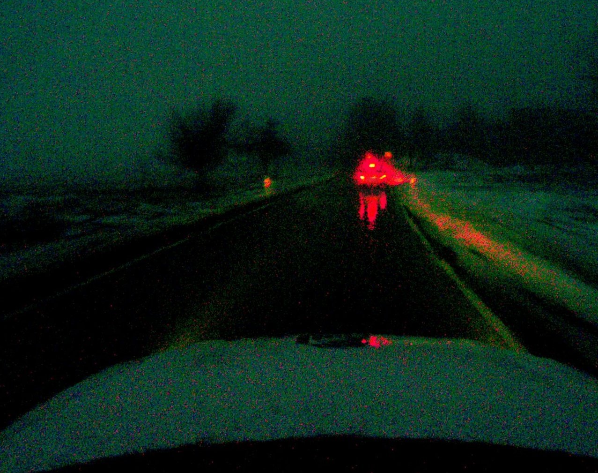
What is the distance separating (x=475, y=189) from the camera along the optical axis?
2330cm

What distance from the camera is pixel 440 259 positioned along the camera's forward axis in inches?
287

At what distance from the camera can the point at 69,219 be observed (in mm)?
16638

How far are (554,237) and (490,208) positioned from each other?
19.2 ft

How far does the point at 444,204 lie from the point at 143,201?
49.6 ft

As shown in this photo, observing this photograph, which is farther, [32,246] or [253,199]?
[253,199]

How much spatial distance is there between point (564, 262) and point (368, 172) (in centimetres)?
2051

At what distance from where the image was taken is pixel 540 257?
6.56m

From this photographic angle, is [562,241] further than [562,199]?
No

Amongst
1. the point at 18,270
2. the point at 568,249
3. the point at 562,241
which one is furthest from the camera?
the point at 562,241

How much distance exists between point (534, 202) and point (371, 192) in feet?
35.9

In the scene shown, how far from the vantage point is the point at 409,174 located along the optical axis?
66.9 ft

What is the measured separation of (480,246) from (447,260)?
145cm

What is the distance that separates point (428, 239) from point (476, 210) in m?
4.78

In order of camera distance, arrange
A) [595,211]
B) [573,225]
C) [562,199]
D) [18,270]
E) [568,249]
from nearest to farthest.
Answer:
1. [18,270]
2. [568,249]
3. [573,225]
4. [595,211]
5. [562,199]

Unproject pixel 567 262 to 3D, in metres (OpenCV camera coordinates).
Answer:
(3.74, 0.34, 6.20)

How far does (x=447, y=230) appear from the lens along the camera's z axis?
34.2 feet

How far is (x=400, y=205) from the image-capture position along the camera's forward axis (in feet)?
52.1

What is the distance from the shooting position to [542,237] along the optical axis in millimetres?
8513

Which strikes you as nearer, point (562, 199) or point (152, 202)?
point (562, 199)

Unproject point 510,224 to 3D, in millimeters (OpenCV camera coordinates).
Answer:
(4780, -296, 10039)

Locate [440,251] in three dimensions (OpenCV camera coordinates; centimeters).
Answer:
(250, 23, 794)

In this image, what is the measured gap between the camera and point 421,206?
15.1 metres
